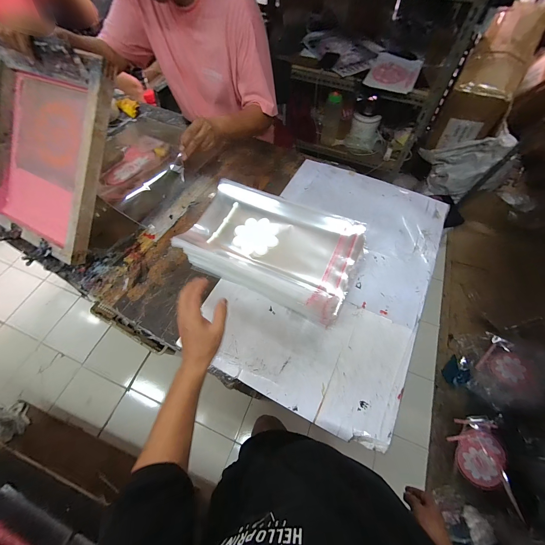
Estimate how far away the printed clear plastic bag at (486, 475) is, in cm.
101.8
